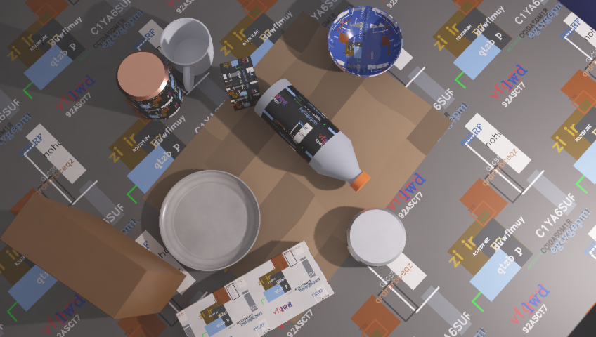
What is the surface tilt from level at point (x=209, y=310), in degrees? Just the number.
0
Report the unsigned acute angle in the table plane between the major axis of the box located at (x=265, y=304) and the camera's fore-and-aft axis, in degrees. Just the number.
64
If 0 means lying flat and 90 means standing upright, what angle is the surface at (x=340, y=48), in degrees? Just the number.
39
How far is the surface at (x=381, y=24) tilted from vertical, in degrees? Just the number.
37
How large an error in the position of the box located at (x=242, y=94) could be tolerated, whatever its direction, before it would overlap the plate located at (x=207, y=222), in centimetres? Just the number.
9.9
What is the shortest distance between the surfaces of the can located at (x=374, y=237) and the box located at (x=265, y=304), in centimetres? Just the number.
5.1
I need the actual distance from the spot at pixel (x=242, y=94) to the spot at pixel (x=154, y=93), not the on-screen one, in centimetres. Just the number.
12.5
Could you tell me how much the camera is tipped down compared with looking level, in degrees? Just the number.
79
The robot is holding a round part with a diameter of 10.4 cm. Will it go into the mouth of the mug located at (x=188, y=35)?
no
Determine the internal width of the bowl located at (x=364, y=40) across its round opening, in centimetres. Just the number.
11.1
